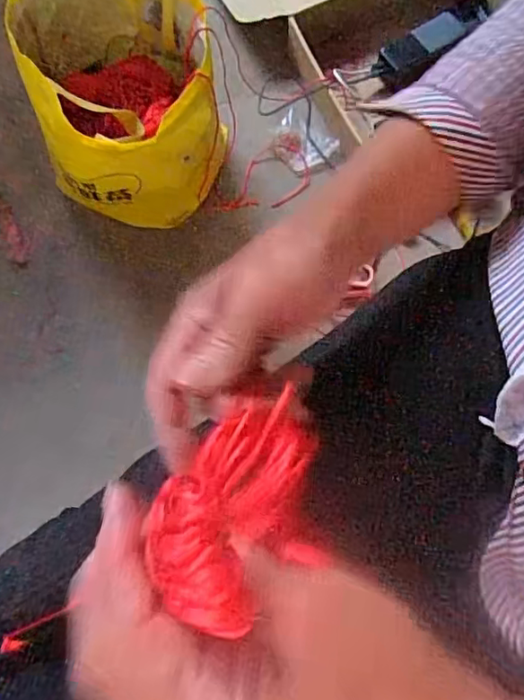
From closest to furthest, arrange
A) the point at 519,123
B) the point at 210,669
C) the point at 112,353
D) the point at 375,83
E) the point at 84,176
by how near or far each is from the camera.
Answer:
the point at 210,669 → the point at 519,123 → the point at 84,176 → the point at 112,353 → the point at 375,83

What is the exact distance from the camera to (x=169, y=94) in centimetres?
75.0

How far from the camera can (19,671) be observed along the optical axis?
399 mm

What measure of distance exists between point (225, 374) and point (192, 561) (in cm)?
10.0

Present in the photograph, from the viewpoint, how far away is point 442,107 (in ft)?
1.023

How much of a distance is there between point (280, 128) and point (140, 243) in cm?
26.7

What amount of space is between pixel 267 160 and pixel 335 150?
98 mm

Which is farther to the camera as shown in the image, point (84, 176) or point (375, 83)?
point (375, 83)

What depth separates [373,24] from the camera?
0.821 meters

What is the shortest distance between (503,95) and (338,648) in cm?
28.9

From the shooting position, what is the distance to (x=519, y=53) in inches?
12.28

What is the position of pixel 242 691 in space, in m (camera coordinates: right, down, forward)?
(-0.006, 0.103, 0.183)

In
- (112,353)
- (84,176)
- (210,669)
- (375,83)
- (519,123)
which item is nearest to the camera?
(210,669)

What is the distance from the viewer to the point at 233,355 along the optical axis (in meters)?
0.258

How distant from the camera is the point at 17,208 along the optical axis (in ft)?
2.573

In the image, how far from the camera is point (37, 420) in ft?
2.342

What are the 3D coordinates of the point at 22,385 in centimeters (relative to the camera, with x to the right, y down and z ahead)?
(-30.8, 4.5, 73.3)

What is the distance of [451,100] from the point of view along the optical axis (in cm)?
31.2

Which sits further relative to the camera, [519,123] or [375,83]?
[375,83]

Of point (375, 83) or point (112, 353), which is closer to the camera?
point (112, 353)

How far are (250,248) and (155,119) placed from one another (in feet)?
1.532

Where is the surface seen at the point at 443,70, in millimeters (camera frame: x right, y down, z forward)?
(106, -164, 324)

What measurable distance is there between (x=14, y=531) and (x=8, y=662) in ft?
0.958
